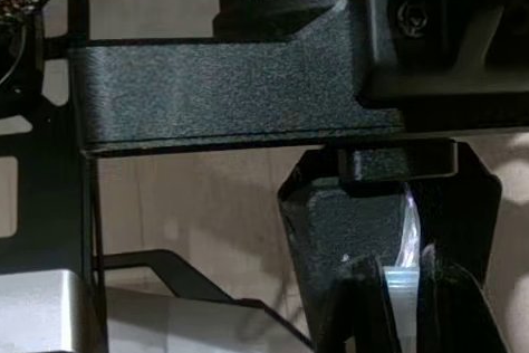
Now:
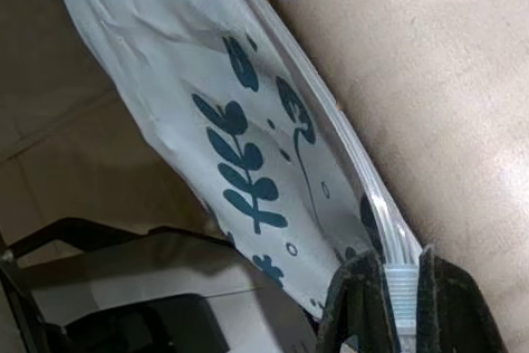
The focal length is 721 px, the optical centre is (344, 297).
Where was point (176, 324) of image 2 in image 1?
out of view
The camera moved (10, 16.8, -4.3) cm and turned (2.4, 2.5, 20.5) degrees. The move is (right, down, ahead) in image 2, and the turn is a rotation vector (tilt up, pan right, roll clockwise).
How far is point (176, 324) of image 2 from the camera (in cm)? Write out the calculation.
Same point in image 1: out of view, so can't triangulate
Estimated depth ≈ 83.8 cm
